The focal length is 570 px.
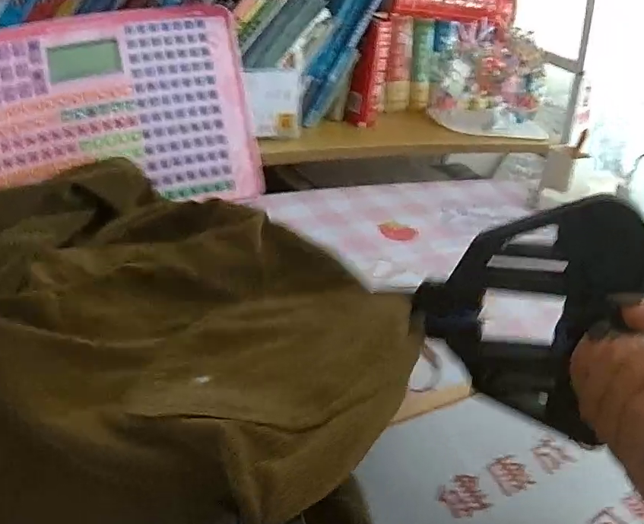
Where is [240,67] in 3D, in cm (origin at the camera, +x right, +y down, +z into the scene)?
(-7.8, -20.3, 56.0)

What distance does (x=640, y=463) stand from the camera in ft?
0.56

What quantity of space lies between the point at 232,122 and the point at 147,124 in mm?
86

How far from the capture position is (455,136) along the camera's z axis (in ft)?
2.39

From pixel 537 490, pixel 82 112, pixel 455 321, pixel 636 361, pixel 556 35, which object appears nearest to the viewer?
pixel 636 361

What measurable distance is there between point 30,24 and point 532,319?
51.6 centimetres

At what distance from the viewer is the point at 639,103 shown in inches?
29.10

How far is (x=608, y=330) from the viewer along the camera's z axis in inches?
8.36

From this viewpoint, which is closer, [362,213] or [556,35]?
[362,213]

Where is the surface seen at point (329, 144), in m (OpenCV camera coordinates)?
(0.010, -0.136, 0.644)

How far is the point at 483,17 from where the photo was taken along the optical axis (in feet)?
2.36

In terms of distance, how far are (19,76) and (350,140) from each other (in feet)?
1.21

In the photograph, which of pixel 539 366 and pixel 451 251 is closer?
pixel 539 366

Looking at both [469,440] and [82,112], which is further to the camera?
[82,112]

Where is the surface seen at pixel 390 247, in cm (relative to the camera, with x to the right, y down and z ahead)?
(6.3, -1.4, 52.1)

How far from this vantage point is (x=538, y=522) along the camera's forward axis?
276 mm

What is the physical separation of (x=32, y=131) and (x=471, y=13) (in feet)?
1.86

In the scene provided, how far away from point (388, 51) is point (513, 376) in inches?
23.22

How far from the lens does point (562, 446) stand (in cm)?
32.9

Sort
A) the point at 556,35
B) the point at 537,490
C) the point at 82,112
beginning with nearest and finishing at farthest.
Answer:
the point at 537,490 → the point at 82,112 → the point at 556,35

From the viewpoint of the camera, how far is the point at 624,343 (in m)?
0.19

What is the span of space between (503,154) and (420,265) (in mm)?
333

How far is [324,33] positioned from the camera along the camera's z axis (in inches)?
24.90
